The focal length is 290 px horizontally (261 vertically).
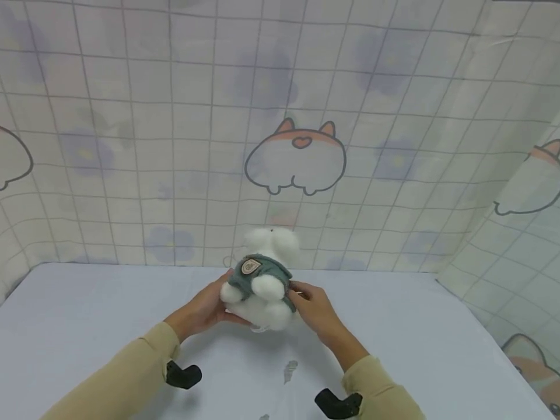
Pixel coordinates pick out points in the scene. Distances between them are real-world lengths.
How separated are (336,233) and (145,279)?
1.538ft

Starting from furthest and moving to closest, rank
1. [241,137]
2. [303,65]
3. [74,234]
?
[74,234]
[241,137]
[303,65]

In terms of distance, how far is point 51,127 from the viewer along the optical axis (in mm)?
480

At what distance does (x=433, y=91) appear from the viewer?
54.0 centimetres

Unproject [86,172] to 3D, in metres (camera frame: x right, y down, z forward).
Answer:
(-0.381, -0.082, 0.541)

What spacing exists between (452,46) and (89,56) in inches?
22.84

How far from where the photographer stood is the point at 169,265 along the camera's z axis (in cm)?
69.2

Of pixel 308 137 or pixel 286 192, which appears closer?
pixel 308 137

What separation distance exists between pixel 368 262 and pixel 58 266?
2.494 ft

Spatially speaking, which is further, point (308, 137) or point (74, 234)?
point (74, 234)

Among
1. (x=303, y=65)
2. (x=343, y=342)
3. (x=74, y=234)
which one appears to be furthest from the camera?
(x=74, y=234)

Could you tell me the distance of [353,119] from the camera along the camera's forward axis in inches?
21.95

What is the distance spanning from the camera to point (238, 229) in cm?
66.7

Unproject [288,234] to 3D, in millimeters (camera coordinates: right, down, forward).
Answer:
(16, 51, 557)

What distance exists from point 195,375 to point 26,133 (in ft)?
1.780

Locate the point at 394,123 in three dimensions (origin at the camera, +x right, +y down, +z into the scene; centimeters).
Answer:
(21.3, -18.0, 56.9)

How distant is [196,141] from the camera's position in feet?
1.766

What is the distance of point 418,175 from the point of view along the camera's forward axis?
635 mm

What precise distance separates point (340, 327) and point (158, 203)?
0.438m

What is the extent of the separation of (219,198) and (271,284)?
26.1cm

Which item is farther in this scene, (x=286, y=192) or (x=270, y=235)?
(x=286, y=192)

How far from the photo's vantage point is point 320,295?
49.7cm

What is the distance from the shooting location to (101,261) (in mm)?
667
